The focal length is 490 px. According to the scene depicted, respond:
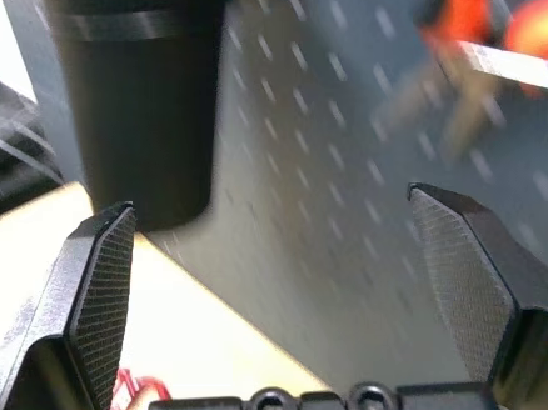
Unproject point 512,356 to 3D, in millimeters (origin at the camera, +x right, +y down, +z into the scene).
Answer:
(41, 26, 87)

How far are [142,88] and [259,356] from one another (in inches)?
10.80

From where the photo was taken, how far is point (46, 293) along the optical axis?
3.41 inches

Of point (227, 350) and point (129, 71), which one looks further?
point (227, 350)

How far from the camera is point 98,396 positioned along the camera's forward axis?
0.091 meters

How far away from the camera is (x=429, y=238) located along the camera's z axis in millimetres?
121

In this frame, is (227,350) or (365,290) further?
(227,350)

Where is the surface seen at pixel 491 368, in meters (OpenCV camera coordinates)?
(0.038, 0.029, 0.090)

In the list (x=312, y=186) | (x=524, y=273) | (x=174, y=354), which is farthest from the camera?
(x=174, y=354)

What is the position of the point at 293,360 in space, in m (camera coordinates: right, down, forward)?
(0.015, 0.124, 0.401)

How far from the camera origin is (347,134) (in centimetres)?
24.9

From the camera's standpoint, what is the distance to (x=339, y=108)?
24.4 cm

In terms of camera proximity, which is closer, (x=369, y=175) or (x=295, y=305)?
(x=369, y=175)

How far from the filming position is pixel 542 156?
196 millimetres

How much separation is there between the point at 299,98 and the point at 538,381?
0.644 ft

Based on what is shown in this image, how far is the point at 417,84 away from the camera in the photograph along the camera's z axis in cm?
20.8

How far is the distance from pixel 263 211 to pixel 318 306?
0.074m

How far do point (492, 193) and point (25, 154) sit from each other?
2.627 feet

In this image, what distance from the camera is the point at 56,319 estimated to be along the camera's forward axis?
81 millimetres

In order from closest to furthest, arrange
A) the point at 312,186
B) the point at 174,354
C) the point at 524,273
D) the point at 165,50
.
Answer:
the point at 524,273 → the point at 165,50 → the point at 312,186 → the point at 174,354

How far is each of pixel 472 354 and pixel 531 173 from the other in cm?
12.9

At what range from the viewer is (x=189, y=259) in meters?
0.462

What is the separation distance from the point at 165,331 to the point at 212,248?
85 millimetres
